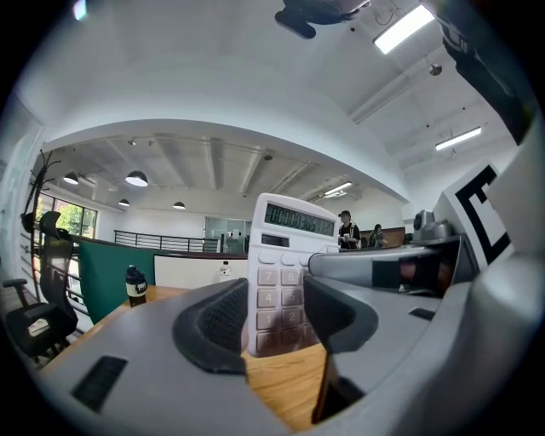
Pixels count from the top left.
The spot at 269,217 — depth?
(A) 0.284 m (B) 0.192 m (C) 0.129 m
C
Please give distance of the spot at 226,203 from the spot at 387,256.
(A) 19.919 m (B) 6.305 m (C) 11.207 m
B
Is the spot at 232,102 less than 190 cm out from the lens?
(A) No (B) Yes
B
